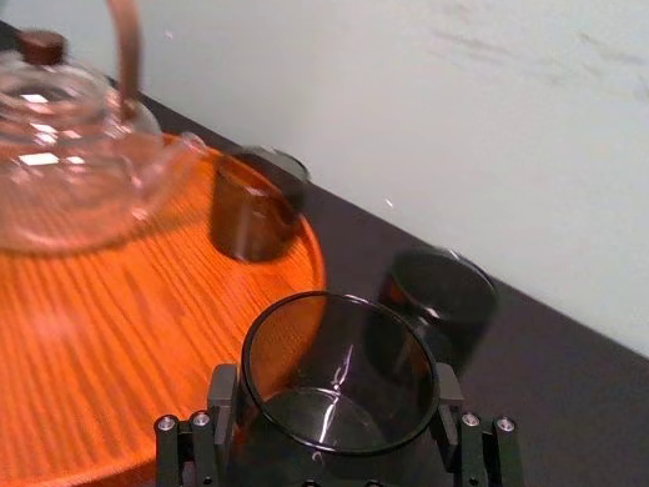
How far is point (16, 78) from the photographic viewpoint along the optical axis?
0.288 metres

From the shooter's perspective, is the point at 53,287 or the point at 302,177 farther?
the point at 302,177

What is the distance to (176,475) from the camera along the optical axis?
0.141 m

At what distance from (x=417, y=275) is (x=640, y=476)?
164 mm

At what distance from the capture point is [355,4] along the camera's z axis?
40.3 centimetres

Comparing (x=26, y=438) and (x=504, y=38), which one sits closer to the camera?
(x=26, y=438)

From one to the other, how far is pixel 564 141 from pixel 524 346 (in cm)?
14.9

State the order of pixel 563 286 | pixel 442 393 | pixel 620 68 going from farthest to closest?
pixel 563 286 → pixel 620 68 → pixel 442 393

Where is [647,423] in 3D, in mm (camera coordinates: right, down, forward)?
(202, 113, 312)

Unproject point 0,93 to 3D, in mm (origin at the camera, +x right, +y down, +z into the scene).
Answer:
(-189, -88, 279)

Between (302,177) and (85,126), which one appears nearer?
(85,126)

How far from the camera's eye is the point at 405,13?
0.382m

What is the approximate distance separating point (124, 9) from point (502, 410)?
31.4 centimetres

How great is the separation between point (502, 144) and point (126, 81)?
0.271 metres

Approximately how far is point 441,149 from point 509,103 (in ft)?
0.215

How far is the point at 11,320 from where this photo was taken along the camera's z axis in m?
0.265

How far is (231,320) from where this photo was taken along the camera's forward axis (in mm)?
302

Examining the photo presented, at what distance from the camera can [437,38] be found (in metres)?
0.376

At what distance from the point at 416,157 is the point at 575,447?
245mm

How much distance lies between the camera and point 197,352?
0.906 ft

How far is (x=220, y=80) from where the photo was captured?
0.520 m

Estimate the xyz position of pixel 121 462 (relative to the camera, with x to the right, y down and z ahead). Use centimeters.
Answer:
(-8.4, 9.1, 20.2)

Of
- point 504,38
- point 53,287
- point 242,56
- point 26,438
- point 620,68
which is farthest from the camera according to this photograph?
point 242,56
